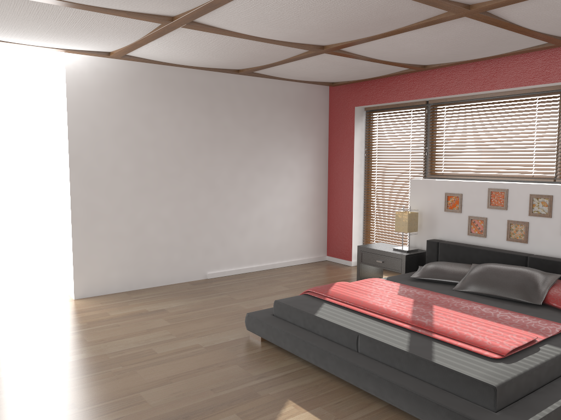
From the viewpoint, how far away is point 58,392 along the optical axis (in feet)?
9.62

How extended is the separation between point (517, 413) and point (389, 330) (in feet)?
3.07

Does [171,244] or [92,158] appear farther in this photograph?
[171,244]

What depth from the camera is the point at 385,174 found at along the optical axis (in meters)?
6.18

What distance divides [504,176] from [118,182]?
395 centimetres

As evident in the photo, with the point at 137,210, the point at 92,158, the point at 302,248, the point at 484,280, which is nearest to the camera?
the point at 484,280

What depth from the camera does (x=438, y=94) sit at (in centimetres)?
528

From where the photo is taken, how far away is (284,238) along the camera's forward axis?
6.41m

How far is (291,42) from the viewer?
4.01m

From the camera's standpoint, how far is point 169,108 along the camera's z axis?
5311 millimetres

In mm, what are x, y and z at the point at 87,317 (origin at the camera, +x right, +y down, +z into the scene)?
(-1721, 960, 4331)

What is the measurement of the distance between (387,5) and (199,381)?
8.62 ft

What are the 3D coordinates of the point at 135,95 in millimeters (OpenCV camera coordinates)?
(-1520, -1199, 5077)

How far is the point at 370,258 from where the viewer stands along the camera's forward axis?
216 inches

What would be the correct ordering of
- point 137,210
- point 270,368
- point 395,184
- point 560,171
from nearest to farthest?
point 270,368
point 560,171
point 137,210
point 395,184

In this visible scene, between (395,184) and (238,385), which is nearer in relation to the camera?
(238,385)

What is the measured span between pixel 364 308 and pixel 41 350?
2.39 m

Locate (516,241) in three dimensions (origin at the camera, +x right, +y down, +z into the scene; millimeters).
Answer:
(2220, 296, 4562)

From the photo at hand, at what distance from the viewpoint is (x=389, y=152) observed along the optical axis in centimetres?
611

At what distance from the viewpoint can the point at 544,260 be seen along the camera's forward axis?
165 inches

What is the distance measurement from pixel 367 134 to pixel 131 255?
3329 mm

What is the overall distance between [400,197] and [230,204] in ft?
6.87
